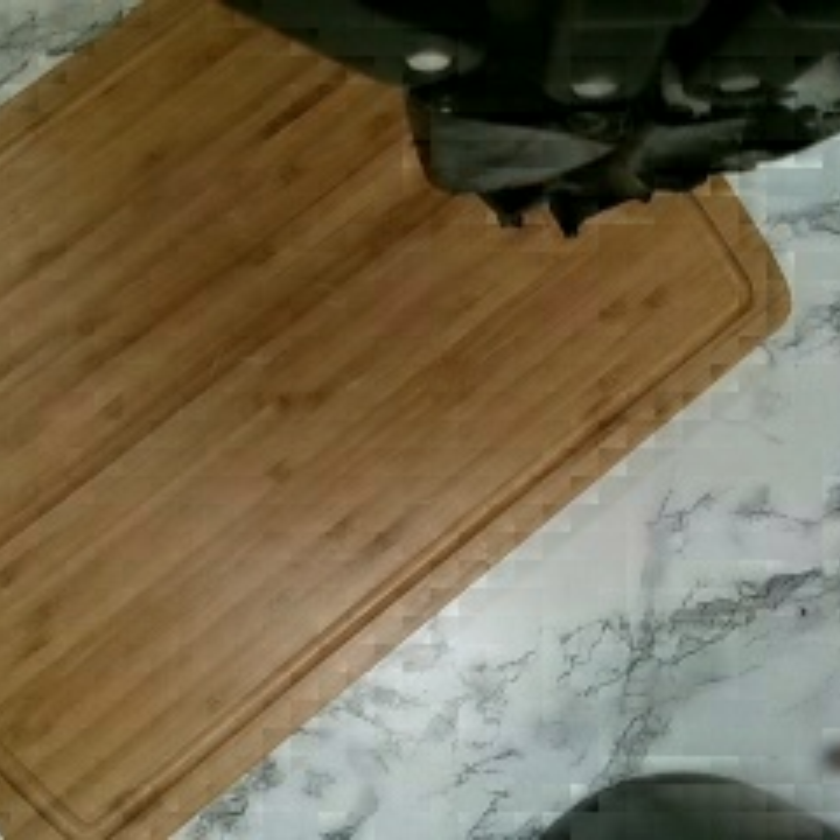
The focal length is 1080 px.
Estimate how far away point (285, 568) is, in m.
0.451
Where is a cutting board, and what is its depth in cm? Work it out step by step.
Pixel: (204, 456)
Opposite edges: (19, 98), (440, 608)
Span in pixels = sqrt((440 - 19)**2 + (608 - 98)**2) = 661 px
True span ~ 29.2 cm
Distance from the camera = focal length * true span / span in pixels = 1080 * 29.2 / 661 = 47.7 cm
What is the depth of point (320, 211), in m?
0.478
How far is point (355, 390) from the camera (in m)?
0.464
